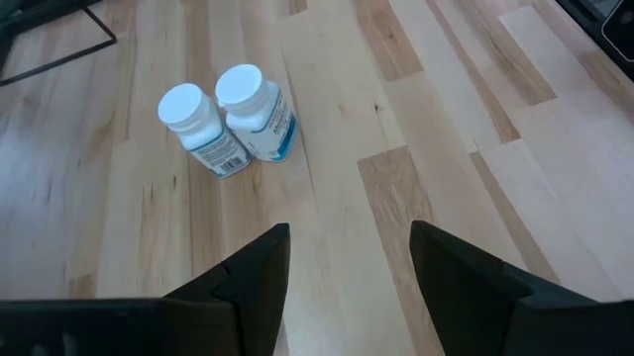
How far is it, along the gripper's heading, from the fingertips to the white bottle near (x=188, y=112) (inches)? Roughly is fine. Digits only.
6
The gripper must shift which way to line up with the white bottle near (x=188, y=112), left or right?
left
